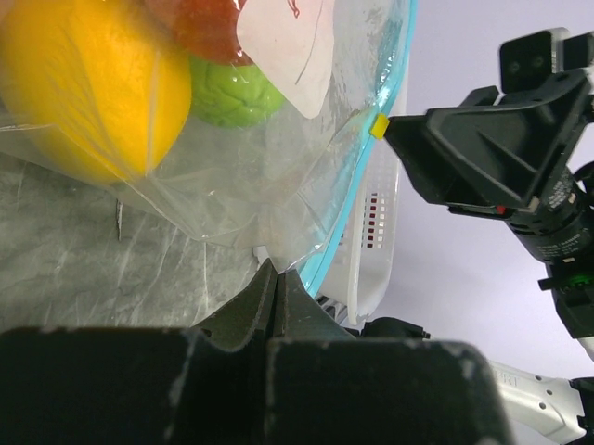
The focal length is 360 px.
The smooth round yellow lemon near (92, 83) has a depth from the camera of 11.1 cm.
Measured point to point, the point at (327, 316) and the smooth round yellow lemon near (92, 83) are 9.9 cm apart.
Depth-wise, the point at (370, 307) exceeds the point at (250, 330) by 30.0 cm.
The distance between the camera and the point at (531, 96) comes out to 22.9 cm.
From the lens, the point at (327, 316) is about 8.9 cm away.
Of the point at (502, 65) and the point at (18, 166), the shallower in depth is the point at (18, 166).
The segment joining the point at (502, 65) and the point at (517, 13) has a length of 54.0 cm.
